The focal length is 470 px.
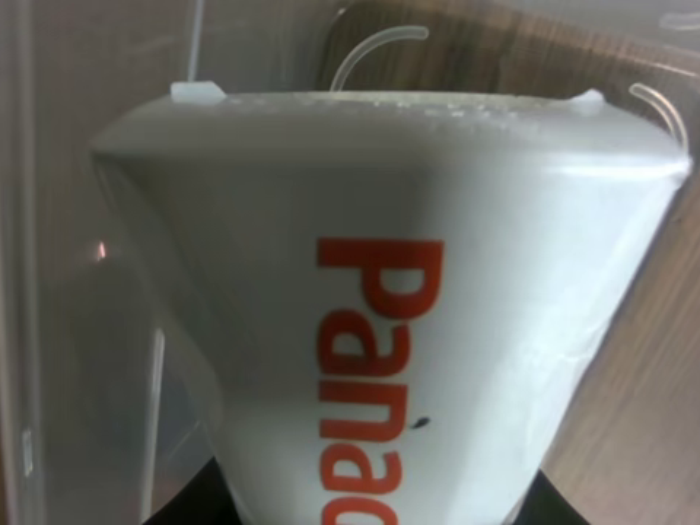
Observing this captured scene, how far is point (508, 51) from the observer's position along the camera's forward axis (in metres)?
0.13

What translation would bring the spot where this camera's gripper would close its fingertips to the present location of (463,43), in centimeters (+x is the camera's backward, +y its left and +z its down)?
(-3.5, -3.1, -9.5)

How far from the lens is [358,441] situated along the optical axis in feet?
0.20

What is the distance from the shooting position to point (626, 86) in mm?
126

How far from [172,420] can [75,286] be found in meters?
0.07

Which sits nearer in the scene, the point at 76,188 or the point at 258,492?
the point at 258,492

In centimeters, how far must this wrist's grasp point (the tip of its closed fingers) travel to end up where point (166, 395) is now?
12.9

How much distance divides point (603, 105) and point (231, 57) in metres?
0.11

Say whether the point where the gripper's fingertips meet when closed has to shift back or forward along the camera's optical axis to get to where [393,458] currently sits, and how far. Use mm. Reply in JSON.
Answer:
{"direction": "back", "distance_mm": 34}

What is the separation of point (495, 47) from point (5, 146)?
17.1 cm

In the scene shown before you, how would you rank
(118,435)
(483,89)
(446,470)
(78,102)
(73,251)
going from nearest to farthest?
(446,470)
(483,89)
(78,102)
(73,251)
(118,435)

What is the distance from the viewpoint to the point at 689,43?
12.0 centimetres

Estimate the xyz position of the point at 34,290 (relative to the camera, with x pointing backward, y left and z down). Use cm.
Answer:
(-19.1, 12.8, 1.2)

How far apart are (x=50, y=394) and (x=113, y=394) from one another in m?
0.03

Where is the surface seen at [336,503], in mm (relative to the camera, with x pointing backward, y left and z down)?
(-65, 2, 33)

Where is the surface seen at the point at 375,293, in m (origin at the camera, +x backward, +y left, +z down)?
(-0.052, -0.003, 0.003)

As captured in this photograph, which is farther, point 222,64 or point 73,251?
point 73,251

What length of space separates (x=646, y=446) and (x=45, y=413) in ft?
0.82

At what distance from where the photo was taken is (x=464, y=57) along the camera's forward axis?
5.16 inches

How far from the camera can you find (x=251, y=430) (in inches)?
2.45

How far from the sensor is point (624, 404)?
16.0cm

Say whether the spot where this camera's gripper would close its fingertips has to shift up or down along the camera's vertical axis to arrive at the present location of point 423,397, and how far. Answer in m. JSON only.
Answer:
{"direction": "up", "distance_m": 0.018}

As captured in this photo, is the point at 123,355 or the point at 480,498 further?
the point at 123,355

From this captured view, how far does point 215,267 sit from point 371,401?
0.03m

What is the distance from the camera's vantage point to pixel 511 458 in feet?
0.20

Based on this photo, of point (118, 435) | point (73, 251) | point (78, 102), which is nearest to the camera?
point (78, 102)

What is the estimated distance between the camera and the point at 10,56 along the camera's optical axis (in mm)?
158
